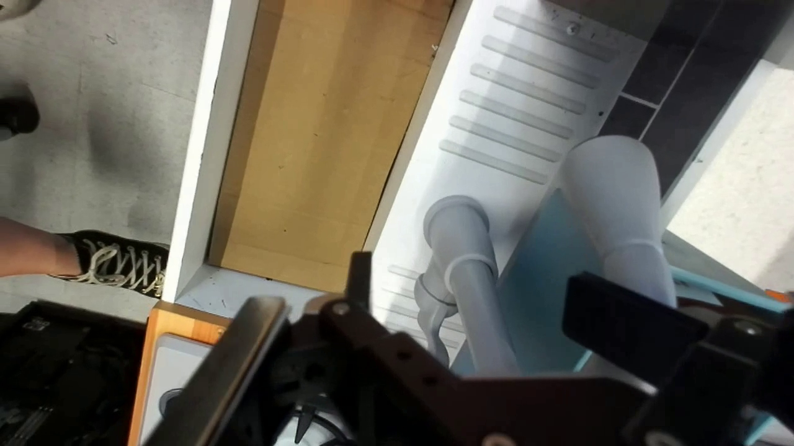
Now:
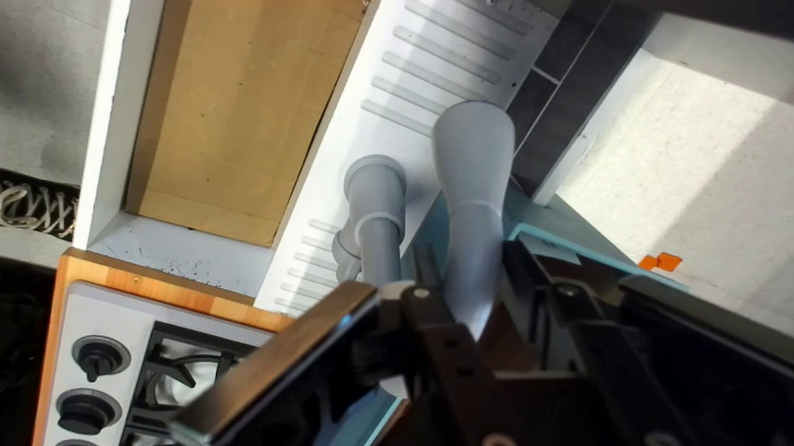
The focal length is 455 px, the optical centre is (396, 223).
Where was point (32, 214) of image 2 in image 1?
[120, 272]
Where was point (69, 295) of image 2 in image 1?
[158, 348]
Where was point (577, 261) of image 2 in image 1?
[716, 300]
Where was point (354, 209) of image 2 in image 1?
[440, 252]
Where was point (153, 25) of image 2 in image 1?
[236, 85]
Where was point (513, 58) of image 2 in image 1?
[598, 86]
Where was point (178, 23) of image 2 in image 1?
[258, 82]
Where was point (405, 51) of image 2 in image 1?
[484, 88]
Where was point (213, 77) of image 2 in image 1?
[290, 130]
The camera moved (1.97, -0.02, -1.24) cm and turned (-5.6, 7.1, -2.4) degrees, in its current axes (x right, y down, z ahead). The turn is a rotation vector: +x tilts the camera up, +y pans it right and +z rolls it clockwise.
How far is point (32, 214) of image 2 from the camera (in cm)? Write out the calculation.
In image 1: (120, 272)
Lens distortion: small
Without the rotation = (120, 272) rotated by (5.6, -7.1, 2.4) degrees = (37, 216)
Shift in x = 37 − 32 = 5 px, too small to triangulate
Depth by eye ≈ 71.0 cm
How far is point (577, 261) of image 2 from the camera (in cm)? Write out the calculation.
In image 1: (716, 300)
Lens distortion: small
Without the rotation = (716, 300) rotated by (5.6, -7.1, 2.4) degrees = (633, 262)
Shift in x = 633 − 577 = 56 px
Pixels from centre = 633 − 396 = 237 px
Depth = (focal length × move right − pixels from centre × move ahead) ÷ shift = (455 × 1.97 − 237 × (-1.24)) ÷ 56 = (896.35 − (-293.88)) ÷ 56 = 1190.23 ÷ 56 = 21.3 cm
